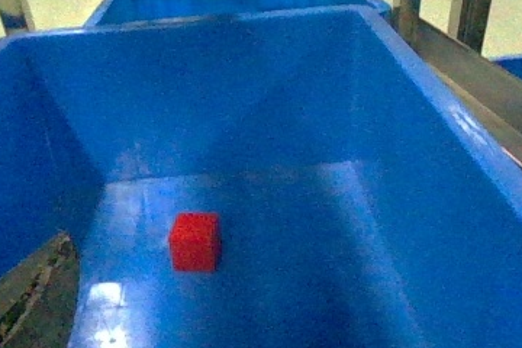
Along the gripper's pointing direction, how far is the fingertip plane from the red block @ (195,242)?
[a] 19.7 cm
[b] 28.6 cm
b
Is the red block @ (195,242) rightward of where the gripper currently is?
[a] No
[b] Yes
a
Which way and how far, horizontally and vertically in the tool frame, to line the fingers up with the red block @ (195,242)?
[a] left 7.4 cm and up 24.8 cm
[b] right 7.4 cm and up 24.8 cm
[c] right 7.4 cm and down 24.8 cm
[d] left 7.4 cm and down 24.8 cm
d
